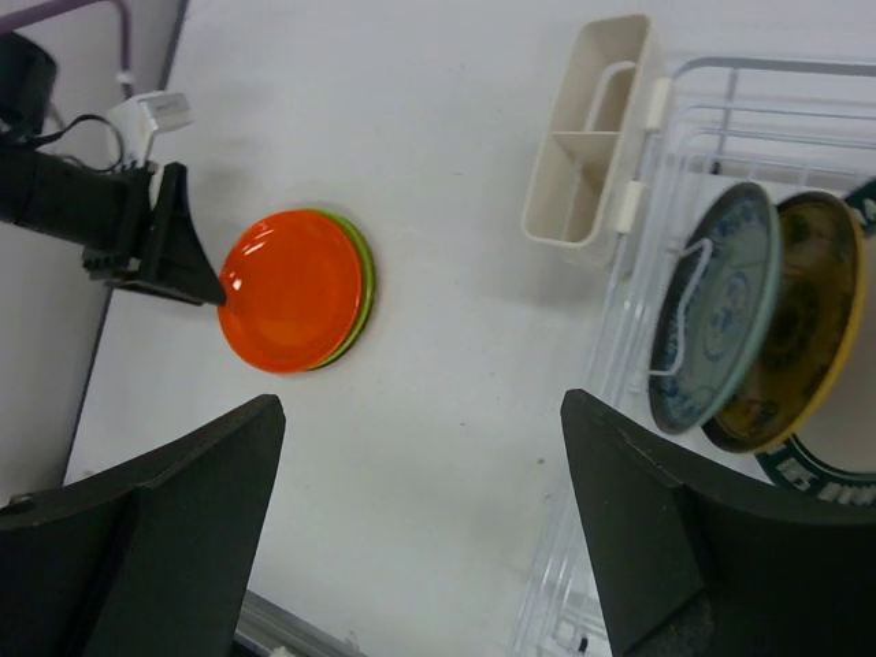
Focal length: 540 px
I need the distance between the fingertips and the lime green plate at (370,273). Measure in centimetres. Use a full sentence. The separation between the fingertips and the lime green plate at (370,273) measures 34.5 cm.
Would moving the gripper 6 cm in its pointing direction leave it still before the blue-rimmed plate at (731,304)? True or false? True
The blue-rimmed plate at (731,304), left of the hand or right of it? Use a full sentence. Compared with the jaws, the blue-rimmed plate at (731,304) is off to the right.
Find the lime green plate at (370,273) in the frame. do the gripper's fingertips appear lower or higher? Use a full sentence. In the frame, the gripper's fingertips appear lower than the lime green plate at (370,273).
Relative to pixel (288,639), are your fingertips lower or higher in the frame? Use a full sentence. In the frame, the fingertips appear higher than pixel (288,639).
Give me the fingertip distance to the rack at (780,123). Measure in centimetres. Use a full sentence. Distance from the claw tips to the rack at (780,123) is estimated at 37.1 cm.
